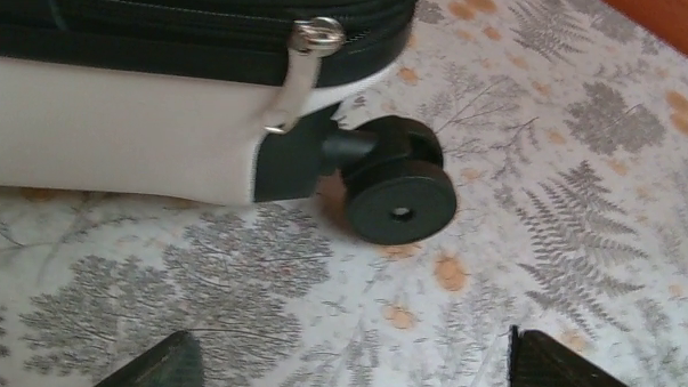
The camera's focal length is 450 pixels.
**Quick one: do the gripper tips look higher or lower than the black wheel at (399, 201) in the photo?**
Lower

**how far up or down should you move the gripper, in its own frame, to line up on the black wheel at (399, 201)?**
0.023 meters down

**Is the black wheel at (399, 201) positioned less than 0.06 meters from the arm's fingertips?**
No

